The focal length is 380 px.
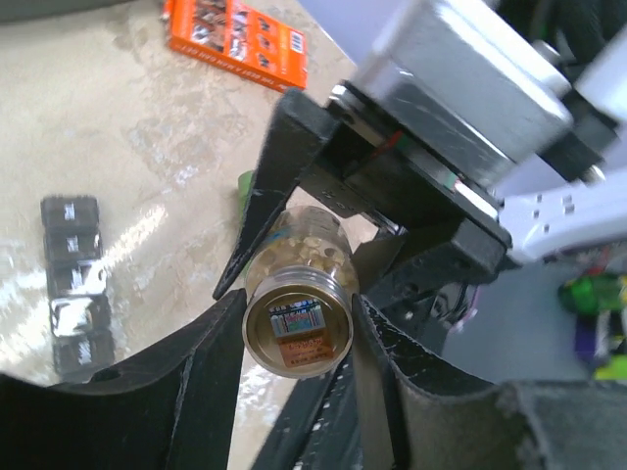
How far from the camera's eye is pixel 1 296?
287mm

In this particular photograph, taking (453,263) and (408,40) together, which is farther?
(453,263)

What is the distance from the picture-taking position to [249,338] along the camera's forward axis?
0.448 ft

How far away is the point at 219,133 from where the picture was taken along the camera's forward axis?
17.37 inches

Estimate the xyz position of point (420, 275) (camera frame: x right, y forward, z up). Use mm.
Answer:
(43, 164, -16)

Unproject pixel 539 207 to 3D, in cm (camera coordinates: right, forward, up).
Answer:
(22.5, 38.8, 3.2)

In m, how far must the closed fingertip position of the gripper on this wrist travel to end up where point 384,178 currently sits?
0.059

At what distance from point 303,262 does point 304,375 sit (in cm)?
4.2

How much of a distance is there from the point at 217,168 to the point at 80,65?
0.165 m

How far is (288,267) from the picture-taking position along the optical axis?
0.140 meters

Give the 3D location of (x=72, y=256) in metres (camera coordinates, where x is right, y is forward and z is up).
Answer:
(-0.196, 0.301, -0.014)

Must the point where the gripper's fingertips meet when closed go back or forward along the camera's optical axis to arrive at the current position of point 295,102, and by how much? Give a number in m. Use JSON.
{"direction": "back", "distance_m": 0.019}

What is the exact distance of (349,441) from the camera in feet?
1.306

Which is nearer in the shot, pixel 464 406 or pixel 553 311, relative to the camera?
pixel 464 406

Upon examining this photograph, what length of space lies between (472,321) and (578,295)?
0.986 feet

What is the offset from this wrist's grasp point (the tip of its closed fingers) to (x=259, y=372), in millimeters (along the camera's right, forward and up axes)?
(-52, 228, -108)

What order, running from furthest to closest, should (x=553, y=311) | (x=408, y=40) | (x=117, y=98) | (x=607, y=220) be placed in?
1. (x=553, y=311)
2. (x=117, y=98)
3. (x=607, y=220)
4. (x=408, y=40)

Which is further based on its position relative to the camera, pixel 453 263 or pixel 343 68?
pixel 343 68

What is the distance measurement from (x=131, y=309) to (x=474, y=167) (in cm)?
32.3

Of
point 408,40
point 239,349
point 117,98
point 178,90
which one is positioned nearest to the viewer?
point 408,40

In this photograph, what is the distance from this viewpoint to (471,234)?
0.143 metres

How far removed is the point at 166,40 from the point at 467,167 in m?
0.460

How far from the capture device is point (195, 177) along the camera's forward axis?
0.407m

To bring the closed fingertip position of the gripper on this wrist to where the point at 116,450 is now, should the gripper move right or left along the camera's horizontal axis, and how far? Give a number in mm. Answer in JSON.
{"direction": "left", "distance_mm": 22}

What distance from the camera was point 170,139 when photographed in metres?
0.405

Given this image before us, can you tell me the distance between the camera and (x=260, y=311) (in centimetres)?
13.4

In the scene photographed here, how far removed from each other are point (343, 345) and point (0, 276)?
0.296 m
